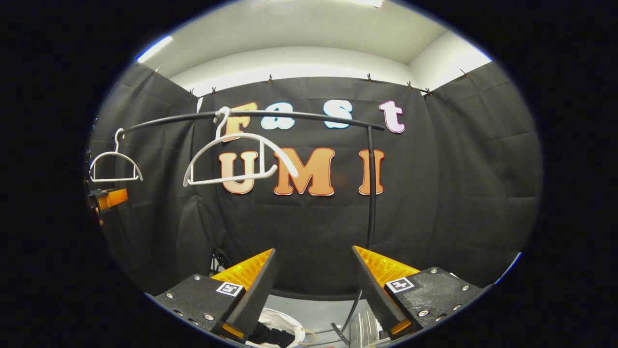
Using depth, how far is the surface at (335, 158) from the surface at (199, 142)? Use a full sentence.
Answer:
The Euclidean distance from the surface at (335, 158) to the surface at (199, 142) measures 116.6 centimetres.
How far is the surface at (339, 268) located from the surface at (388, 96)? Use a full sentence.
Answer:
A straight line from the surface at (339, 268) to the surface at (388, 96) would be 163.6 centimetres long.
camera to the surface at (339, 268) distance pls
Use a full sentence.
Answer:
Measured from the camera, the surface at (339, 268) is 100.4 centimetres away.
